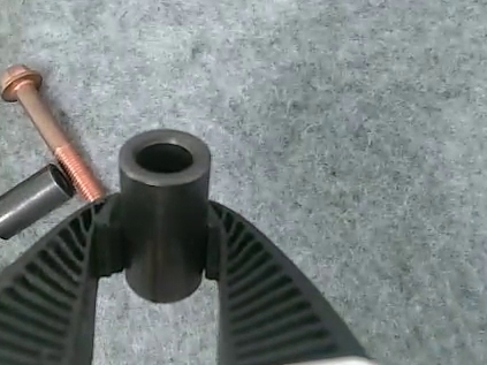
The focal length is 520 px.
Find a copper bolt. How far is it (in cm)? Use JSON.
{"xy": [20, 81], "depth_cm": 24.0}
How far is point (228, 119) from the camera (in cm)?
23.1
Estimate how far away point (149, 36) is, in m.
0.25
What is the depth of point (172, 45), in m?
0.25
